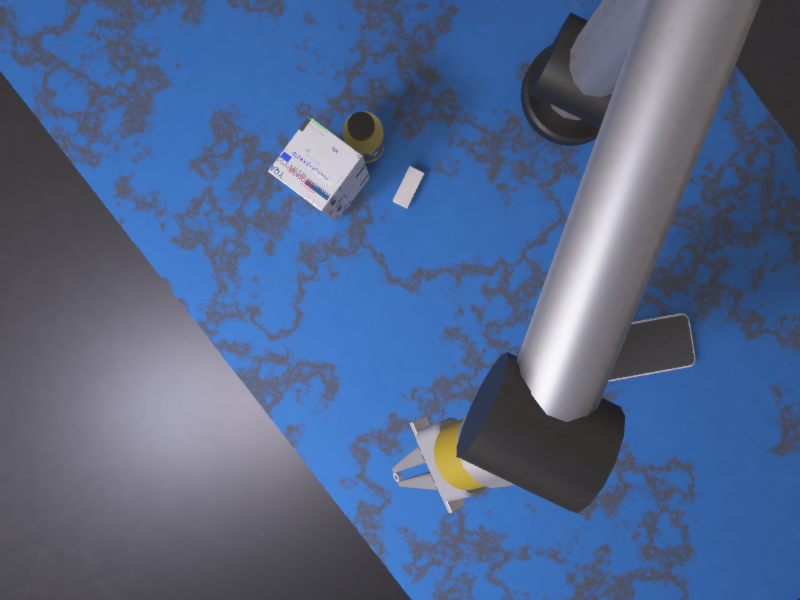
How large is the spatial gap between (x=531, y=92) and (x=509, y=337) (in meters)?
0.303

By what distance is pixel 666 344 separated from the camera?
3.178 ft

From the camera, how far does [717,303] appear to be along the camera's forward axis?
975 millimetres

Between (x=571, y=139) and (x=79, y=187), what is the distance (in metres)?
1.200

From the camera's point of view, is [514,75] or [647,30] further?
[514,75]

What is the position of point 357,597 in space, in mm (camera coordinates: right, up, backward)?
(-96, -673, -1743)

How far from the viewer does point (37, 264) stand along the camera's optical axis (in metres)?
1.713

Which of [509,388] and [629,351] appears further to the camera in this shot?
[629,351]

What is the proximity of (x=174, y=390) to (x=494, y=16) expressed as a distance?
1131 mm

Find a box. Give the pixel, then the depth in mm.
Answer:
[321,169], 780 mm

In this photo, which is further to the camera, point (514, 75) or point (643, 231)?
point (514, 75)

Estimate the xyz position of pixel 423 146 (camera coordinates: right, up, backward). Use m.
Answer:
(0.029, 0.193, -0.967)

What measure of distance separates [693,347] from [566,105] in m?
0.352

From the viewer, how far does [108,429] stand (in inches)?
68.01

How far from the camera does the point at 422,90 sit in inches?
37.95

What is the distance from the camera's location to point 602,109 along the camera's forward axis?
0.831 meters

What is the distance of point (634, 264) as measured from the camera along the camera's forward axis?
1.827 feet

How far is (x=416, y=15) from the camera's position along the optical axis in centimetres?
96.0
